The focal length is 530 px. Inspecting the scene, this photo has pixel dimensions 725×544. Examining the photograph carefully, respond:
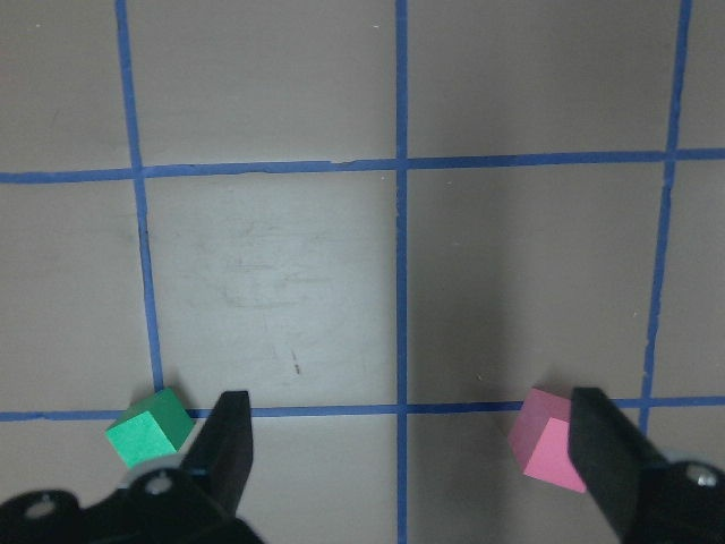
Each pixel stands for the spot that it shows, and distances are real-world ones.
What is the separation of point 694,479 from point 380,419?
45.3cm

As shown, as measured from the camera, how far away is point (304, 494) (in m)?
0.55

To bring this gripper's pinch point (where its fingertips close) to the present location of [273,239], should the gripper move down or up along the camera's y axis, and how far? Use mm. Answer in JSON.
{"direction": "up", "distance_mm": 67}

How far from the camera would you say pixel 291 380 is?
0.52 metres

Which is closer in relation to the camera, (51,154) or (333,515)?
(51,154)

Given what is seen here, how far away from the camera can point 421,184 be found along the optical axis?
1.577 feet

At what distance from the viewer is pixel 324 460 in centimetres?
54.2

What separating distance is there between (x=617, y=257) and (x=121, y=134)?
46.7 centimetres

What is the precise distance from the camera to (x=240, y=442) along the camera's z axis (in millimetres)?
133

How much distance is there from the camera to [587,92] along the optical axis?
1.516 ft

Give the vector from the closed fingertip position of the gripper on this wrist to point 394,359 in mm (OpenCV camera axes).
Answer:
(11, 49, 359)

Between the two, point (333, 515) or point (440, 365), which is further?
point (333, 515)

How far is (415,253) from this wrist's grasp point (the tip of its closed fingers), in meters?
0.34

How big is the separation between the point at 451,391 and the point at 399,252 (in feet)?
0.49

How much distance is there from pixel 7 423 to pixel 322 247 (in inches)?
14.66

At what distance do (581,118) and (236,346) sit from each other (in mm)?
383

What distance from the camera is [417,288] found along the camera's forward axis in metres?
0.50

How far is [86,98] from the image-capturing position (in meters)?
0.47

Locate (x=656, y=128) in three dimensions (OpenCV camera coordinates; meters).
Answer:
(0.252, -0.125, 0.468)

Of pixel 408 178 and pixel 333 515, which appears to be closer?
pixel 408 178

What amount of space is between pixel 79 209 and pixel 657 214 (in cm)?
53.2

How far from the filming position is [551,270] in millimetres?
497

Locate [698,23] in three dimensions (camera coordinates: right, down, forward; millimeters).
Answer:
(278, -210, 449)

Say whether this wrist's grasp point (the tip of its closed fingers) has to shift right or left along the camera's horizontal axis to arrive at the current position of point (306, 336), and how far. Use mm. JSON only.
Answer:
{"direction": "left", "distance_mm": 75}

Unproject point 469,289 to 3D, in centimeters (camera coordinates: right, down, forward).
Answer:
(9.3, 1.9, 50.2)
